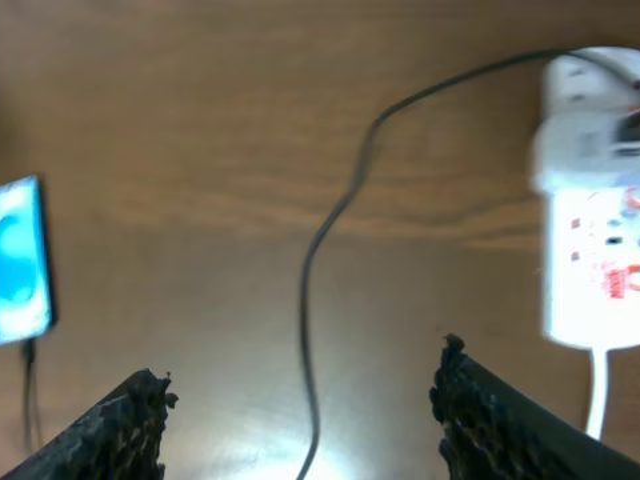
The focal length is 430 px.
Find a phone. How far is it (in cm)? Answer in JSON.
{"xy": [22, 304], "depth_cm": 43.0}
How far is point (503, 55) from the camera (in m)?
0.341
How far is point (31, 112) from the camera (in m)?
0.465
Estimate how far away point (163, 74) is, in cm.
42.5
